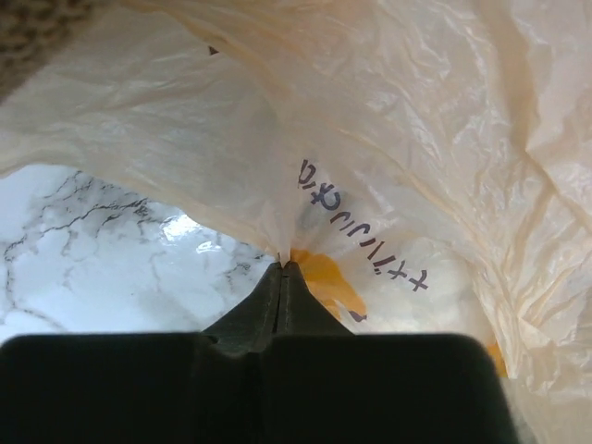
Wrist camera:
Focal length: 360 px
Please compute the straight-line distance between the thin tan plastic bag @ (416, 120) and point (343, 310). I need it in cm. 8.4
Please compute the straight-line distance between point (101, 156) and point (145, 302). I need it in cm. 7.0
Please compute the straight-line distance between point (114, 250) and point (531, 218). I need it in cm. 16.4
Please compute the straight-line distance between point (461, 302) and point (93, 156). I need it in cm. 15.6
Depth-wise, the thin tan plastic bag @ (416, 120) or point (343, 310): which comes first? thin tan plastic bag @ (416, 120)
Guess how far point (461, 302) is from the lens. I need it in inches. 6.0
